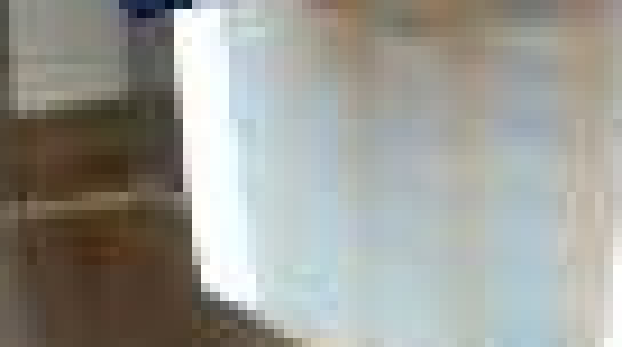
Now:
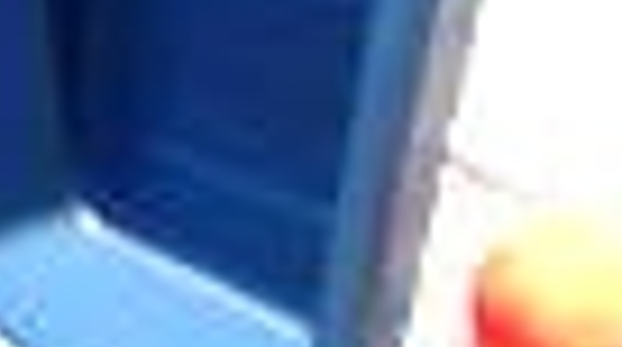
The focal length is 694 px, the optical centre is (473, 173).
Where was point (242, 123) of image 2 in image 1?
out of view
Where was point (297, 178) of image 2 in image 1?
out of view
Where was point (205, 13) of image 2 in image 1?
out of view
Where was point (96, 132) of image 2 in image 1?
out of view
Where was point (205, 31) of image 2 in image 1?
out of view
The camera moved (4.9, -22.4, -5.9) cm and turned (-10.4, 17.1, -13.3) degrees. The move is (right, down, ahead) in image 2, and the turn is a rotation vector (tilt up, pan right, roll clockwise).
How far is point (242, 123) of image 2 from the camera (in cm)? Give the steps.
Match in image 1: out of view, so can't triangulate
Depth ≈ 30.5 cm
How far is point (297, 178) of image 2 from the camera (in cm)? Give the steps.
Match in image 1: out of view, so can't triangulate
Depth ≈ 30.0 cm
